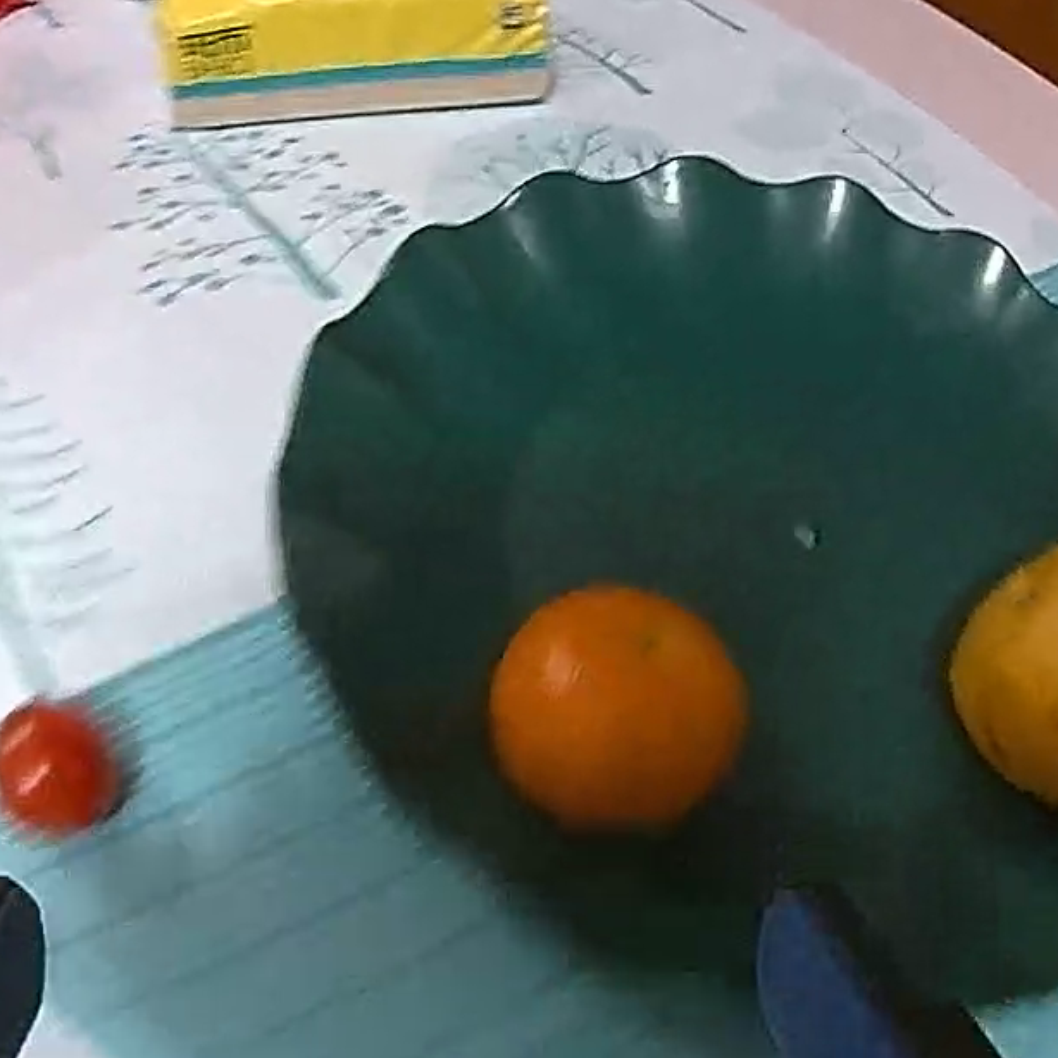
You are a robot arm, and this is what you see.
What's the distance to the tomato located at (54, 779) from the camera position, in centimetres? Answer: 19.2
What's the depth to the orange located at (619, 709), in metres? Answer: 0.176
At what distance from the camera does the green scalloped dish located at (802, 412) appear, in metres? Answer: 0.254
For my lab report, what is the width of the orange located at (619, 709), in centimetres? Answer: 4.6
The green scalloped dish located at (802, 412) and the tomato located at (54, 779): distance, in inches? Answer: 7.8
